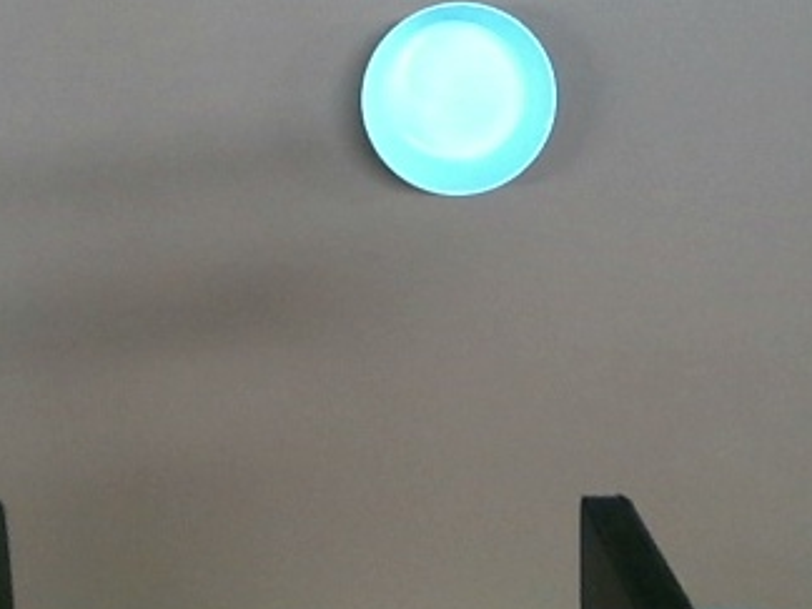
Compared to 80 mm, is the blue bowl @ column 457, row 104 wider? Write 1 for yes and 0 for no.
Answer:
1
